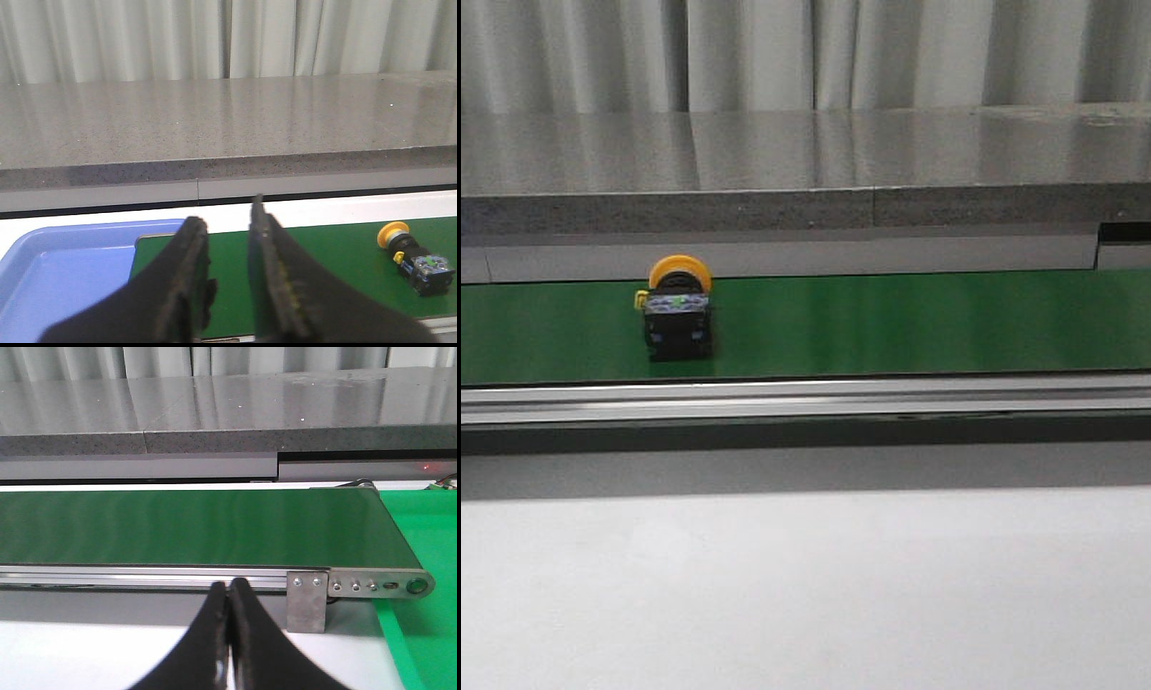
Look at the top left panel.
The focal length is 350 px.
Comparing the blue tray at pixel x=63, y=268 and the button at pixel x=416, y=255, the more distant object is the blue tray.
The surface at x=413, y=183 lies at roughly sixty-seven centimetres from the camera.
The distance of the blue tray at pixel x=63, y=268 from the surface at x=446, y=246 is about forty-nine centimetres.
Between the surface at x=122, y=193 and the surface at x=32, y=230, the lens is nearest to the surface at x=32, y=230.
